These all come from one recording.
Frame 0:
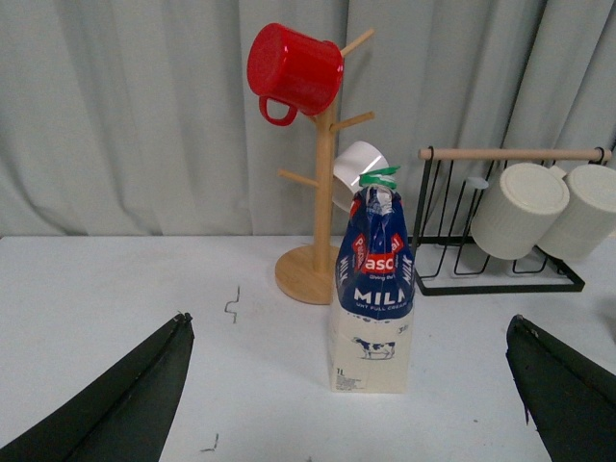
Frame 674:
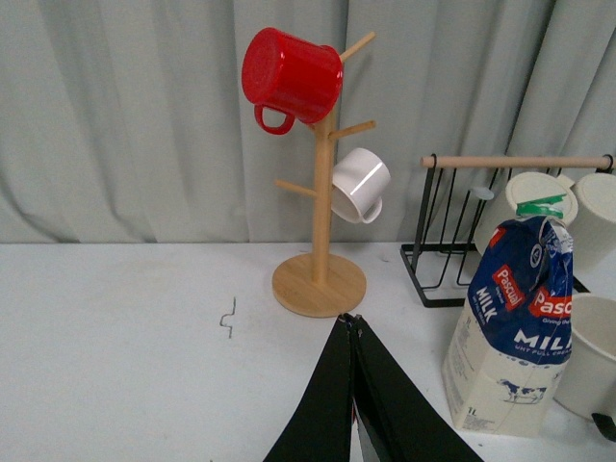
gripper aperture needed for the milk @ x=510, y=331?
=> 3.5 inches.
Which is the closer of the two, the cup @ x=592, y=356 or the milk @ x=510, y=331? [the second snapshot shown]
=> The milk.
